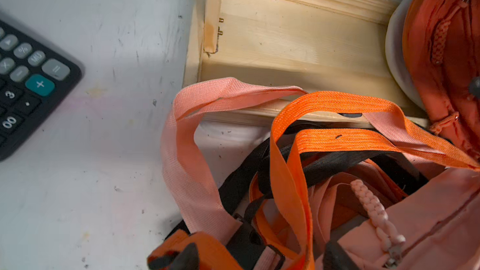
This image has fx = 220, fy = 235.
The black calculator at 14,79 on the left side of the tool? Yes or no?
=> yes
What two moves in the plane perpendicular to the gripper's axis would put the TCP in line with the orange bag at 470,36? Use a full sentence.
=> The alignment correction needed for the orange bag at 470,36 in the tool frame is 10.9 inches to the right and 1.9 inches up.
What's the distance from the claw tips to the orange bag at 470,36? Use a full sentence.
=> The straight-line distance between the gripper tips and the orange bag at 470,36 is 14.7 inches.
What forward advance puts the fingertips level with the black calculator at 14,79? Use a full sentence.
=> In the pointing direction, the distance still to close between the jaws and the black calculator at 14,79 is 6.1 inches.
